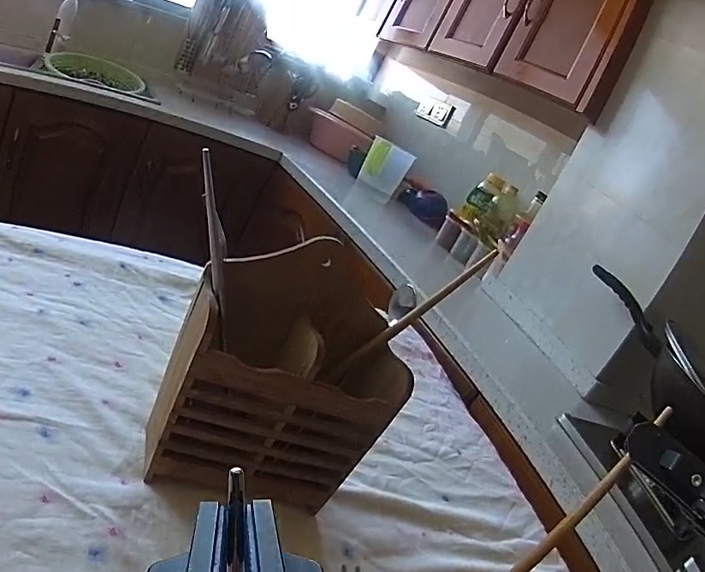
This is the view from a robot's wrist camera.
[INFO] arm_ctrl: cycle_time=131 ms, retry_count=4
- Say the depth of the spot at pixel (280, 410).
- Its depth is about 324 mm.
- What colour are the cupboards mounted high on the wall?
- Reddish brown.
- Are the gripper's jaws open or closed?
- I can't tell for certain.
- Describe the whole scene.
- This is a kitchen seen at a tilt, with a slatted wooden holder containing a few utensils standing on a white cloth with small coloured marks. Behind it, a pale counter runs along the wall with bottles, jars, tubs and a basket on it, below wooden cupboards and a bright window. A dark pan sits on a stove at the right.
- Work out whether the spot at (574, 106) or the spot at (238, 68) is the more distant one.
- My answer is the spot at (238, 68).
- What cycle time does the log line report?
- 131 ms
